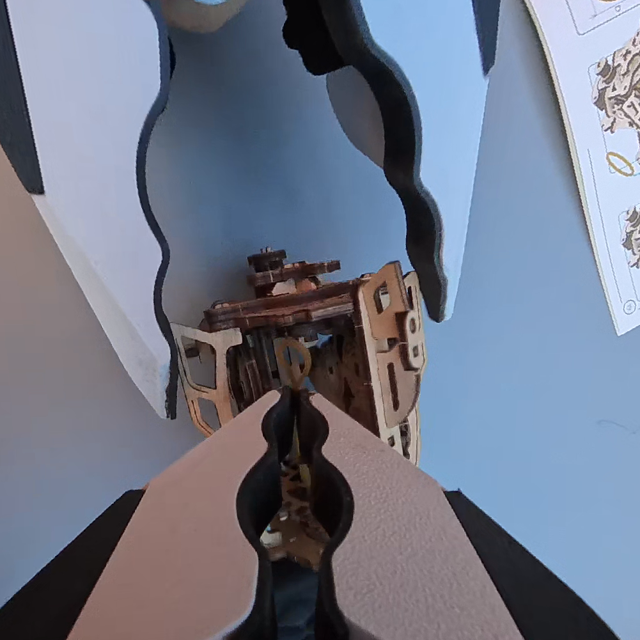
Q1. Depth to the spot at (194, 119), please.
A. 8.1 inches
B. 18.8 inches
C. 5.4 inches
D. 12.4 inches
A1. A

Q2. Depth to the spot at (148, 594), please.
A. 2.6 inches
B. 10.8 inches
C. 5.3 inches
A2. A

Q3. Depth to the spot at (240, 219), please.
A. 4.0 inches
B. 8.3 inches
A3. B

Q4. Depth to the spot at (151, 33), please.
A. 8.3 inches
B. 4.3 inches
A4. B

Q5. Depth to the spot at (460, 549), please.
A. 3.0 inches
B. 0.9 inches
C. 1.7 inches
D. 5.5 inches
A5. A

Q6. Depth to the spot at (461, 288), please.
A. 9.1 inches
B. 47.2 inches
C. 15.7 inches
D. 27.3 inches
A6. A

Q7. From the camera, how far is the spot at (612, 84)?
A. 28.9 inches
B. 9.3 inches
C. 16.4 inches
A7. B

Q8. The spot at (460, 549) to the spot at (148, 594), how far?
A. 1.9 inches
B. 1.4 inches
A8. A

